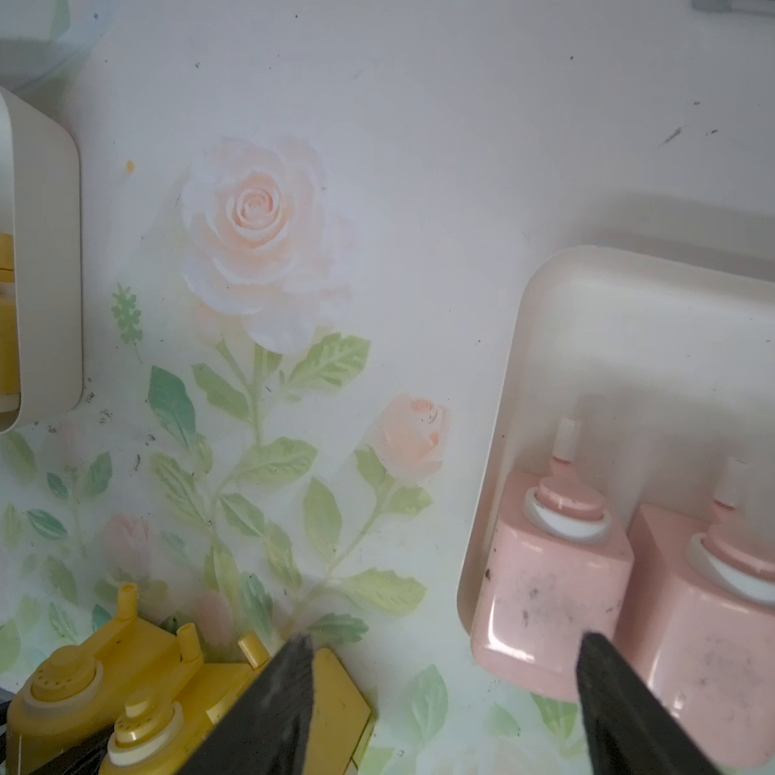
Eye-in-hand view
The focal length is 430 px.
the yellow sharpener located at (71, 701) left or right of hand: left
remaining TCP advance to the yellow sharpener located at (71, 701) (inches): 3
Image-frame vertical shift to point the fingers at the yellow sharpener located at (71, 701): down
